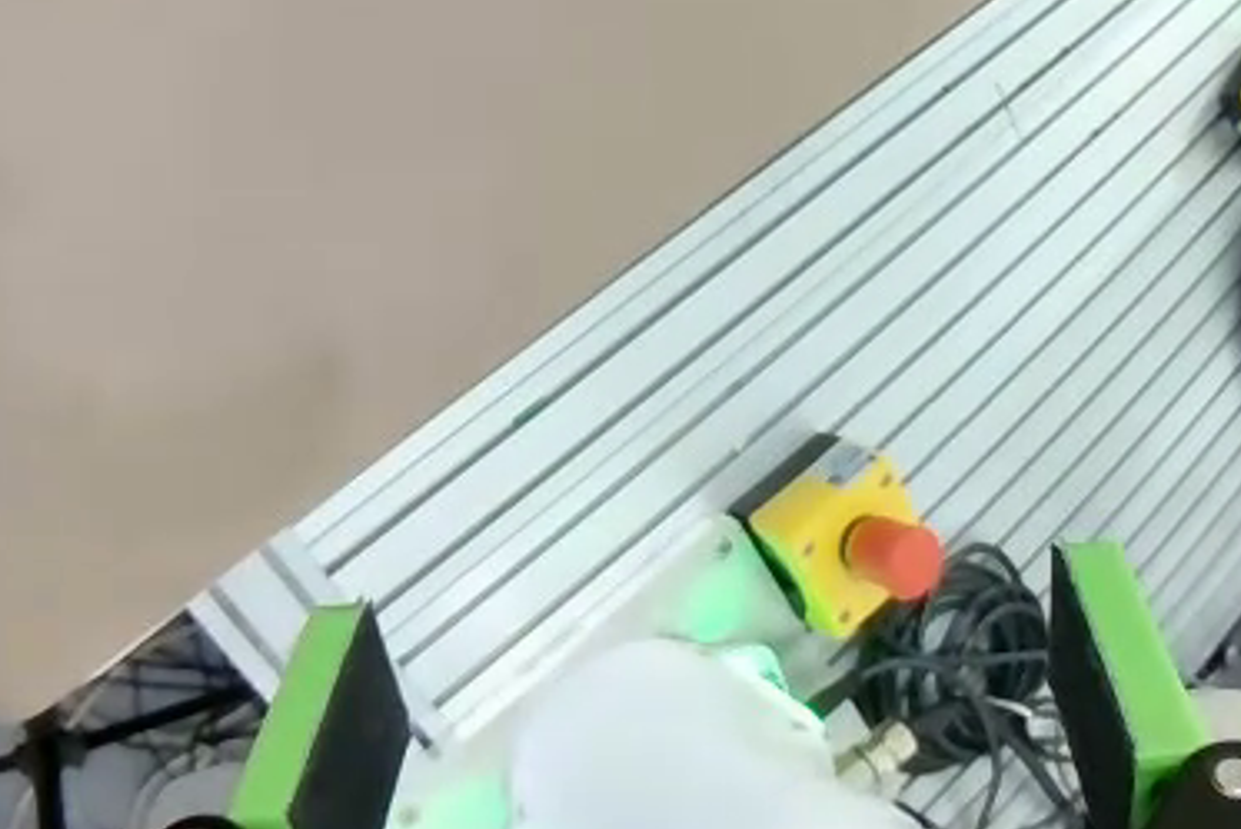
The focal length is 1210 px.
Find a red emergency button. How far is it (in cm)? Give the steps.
Pixel: (893, 557)
Endpoints: (847, 549), (938, 567)
Apparent size = √((938 - 847)² + (567 - 549)²) = 93 px
Real size ≈ 4.7 cm
Depth = focal length × real size / apparent size = 1210 × 4.7 / 93 = 61.2 cm
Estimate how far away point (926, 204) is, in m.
0.69
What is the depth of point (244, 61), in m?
0.36
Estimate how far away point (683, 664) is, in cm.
58.6
